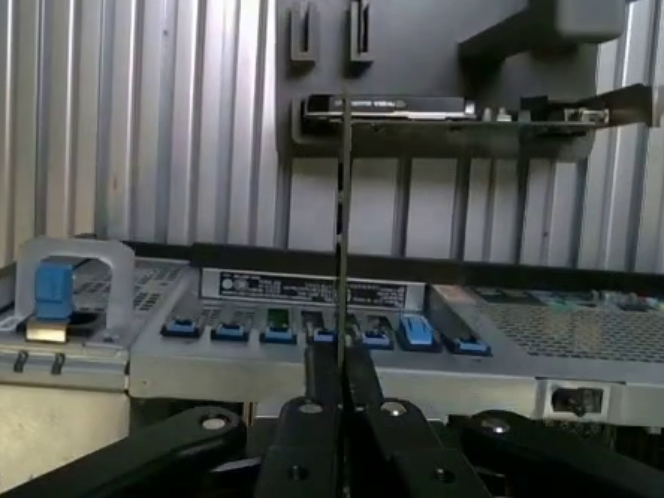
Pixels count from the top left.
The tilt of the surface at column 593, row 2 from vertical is 88 degrees.
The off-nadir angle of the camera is 11 degrees.
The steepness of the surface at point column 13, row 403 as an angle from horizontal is 2 degrees.
